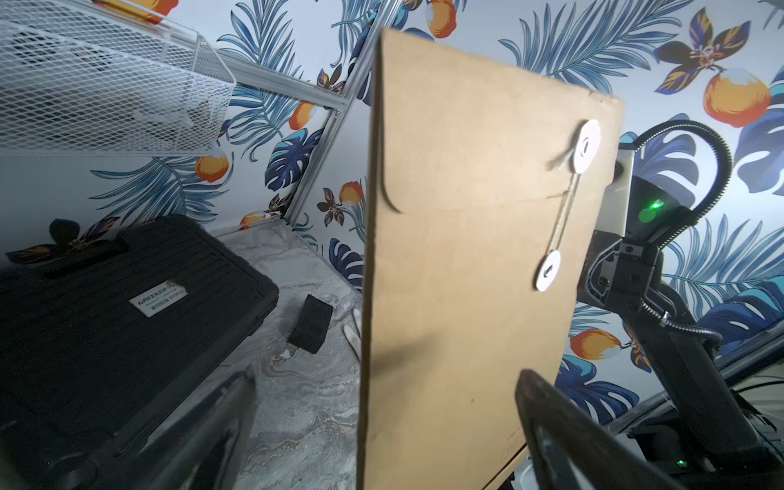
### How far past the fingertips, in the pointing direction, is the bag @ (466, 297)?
Measured along the approach axis, the fingertips are short of the bag @ (466, 297) by 1.4 inches.

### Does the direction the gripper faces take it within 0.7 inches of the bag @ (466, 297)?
no

